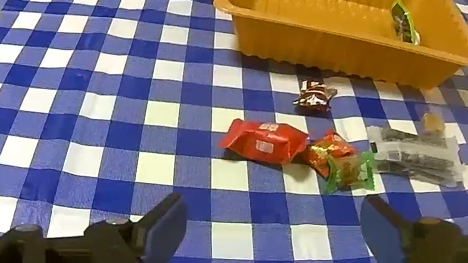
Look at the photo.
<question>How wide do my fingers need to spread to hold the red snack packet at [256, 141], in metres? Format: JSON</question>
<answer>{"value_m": 0.029}</answer>
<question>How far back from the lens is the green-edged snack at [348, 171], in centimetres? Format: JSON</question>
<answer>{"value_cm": 31.4}</answer>
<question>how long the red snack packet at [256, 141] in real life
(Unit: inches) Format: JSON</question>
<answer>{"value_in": 2.4}</answer>
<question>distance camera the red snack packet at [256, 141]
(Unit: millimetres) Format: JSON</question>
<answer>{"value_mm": 306}</answer>
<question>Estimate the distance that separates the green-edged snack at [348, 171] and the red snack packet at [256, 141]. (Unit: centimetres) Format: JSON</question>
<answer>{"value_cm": 7.5}</answer>
